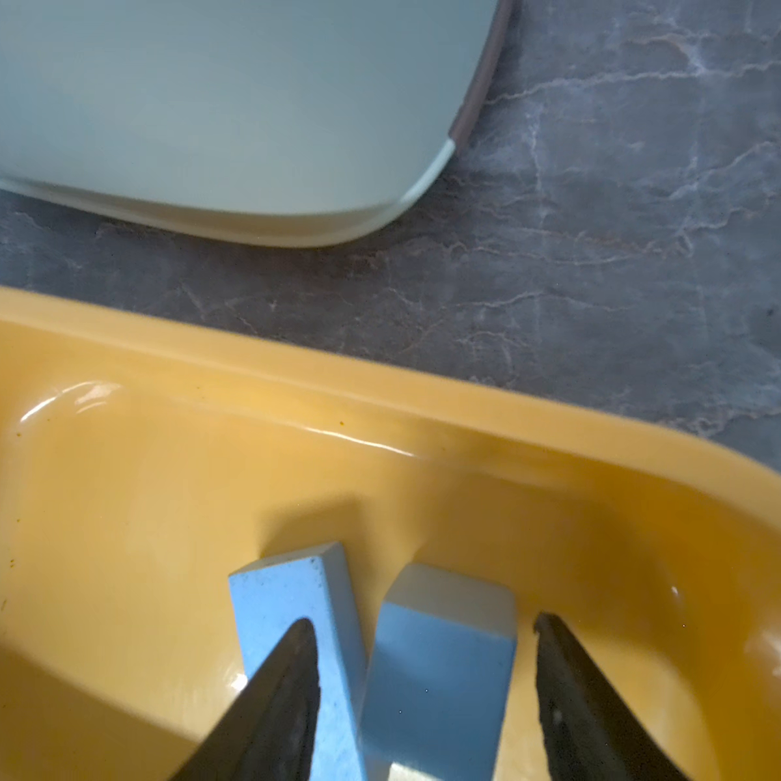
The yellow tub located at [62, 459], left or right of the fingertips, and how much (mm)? left by 123
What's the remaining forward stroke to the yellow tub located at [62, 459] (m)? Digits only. 0.058
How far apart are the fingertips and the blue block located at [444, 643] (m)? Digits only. 0.005
